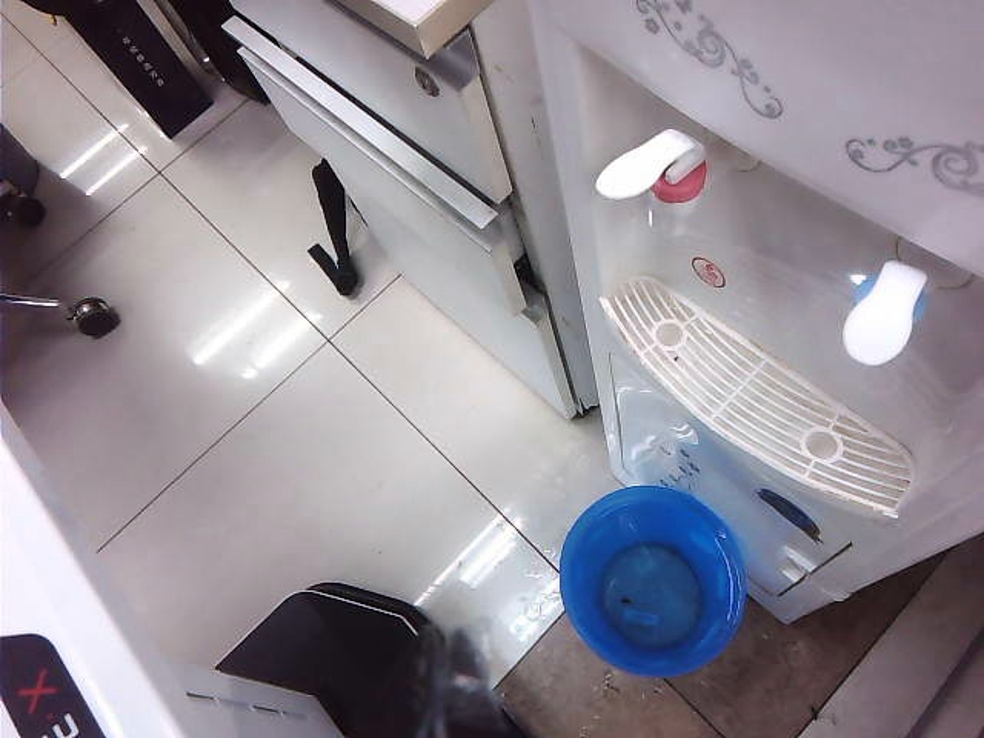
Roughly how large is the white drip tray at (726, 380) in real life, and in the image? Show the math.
Real span: about 22.6 cm
Edge pixels: (603, 297), (898, 500)
Apparent span = sqrt((898 - 603)^2 + (500 - 297)^2) = 358 px
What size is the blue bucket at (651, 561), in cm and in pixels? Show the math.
Real span: about 20.4 cm
Edge pixels: (652, 488), (652, 675)
Apparent span = 675 - 488 = 187 px
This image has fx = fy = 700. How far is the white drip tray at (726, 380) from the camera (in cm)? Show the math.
Distance from the camera = focal length * real span / apparent span = 700 * 22.6 / 358 = 44.2 cm
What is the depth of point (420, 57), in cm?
48.2
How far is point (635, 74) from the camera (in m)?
0.288
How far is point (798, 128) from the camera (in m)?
0.239
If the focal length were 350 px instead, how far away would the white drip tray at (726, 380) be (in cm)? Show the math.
Distance from the camera = focal length * real span / apparent span = 350 * 22.6 / 358 = 22.1 cm
